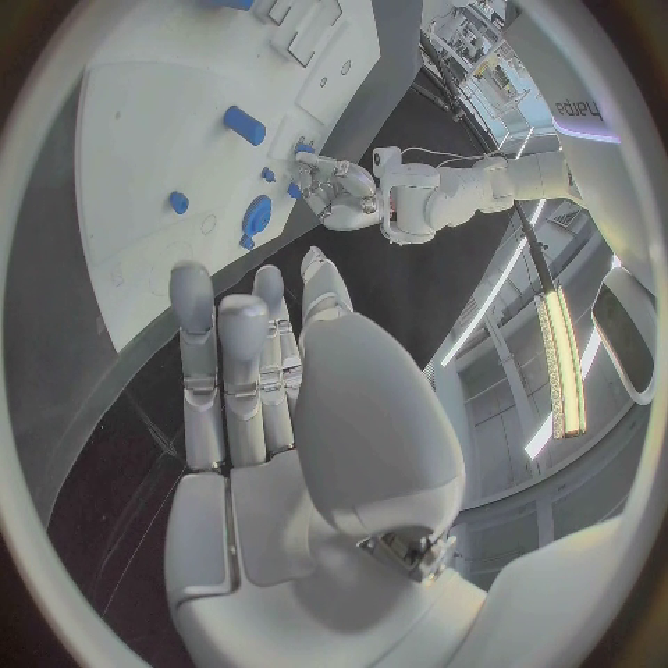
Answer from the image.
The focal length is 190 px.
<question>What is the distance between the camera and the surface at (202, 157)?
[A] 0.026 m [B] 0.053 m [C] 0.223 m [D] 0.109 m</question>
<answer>D</answer>
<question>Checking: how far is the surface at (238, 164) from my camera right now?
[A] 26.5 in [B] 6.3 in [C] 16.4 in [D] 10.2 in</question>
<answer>B</answer>
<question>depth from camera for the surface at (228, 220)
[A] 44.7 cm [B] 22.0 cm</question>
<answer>B</answer>
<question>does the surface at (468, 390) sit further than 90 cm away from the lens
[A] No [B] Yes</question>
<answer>B</answer>
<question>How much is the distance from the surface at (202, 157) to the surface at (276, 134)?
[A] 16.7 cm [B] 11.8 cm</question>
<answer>B</answer>
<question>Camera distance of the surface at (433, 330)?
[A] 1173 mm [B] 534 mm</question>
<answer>A</answer>
